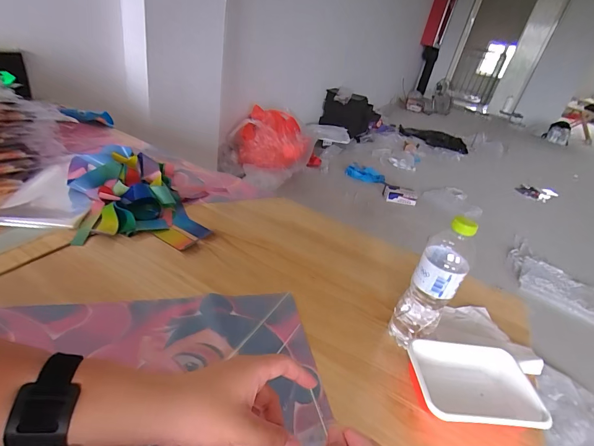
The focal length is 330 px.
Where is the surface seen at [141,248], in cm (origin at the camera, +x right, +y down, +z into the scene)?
(-28.9, 4.7, 61.7)

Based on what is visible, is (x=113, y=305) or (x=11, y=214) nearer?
(x=113, y=305)

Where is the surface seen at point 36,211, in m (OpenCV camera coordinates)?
(-0.507, -0.022, 0.649)

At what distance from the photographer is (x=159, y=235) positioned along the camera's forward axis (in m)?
0.65

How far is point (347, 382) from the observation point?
448 mm

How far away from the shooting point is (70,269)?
555 millimetres

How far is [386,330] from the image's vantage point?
1.730ft

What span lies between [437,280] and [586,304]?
5.500ft

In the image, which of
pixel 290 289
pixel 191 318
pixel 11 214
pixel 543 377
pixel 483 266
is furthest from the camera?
pixel 483 266

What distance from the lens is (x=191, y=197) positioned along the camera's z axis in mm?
804

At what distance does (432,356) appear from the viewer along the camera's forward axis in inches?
18.77

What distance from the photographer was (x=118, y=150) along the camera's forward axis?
90.7 centimetres

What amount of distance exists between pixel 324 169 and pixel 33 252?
81.62 inches

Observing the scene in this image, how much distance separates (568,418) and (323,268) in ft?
3.29

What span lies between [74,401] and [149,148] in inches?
38.07

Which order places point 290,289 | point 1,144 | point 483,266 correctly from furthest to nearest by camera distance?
point 483,266 > point 1,144 > point 290,289

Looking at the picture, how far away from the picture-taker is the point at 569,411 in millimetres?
1028

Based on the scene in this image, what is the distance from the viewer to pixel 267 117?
2.33m

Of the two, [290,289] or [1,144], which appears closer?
[290,289]

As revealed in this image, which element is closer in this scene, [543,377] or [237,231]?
[237,231]

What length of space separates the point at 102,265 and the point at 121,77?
1647mm

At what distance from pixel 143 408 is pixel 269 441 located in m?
0.11

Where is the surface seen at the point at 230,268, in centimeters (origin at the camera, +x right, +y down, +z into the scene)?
(-11.9, 8.2, 59.9)
